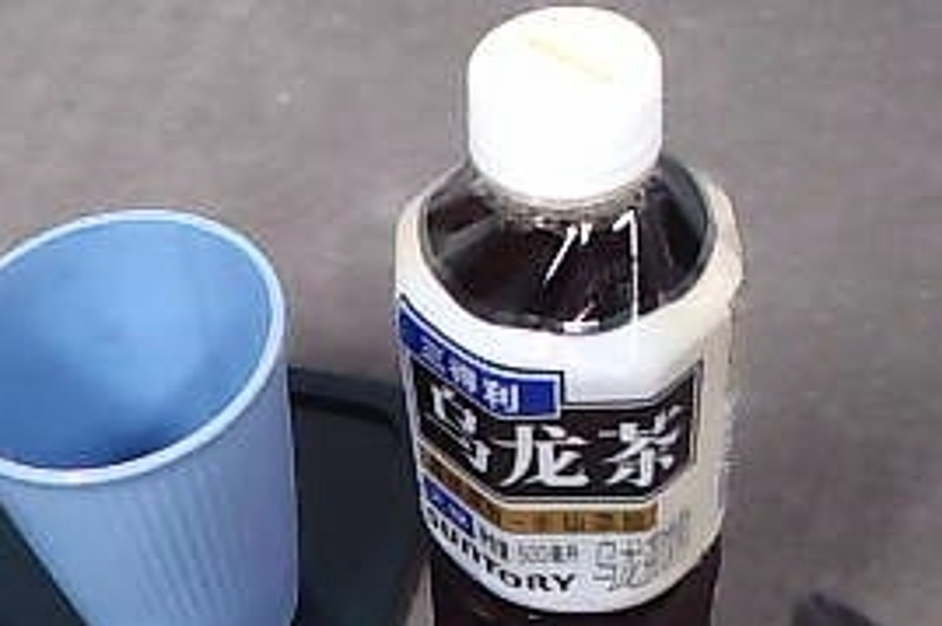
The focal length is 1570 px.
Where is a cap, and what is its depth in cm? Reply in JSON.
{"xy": [565, 85], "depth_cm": 24.8}
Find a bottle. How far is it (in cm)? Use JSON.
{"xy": [576, 260], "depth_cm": 25.8}
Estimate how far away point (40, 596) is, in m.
0.44
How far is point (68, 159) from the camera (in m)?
0.57
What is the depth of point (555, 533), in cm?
28.8
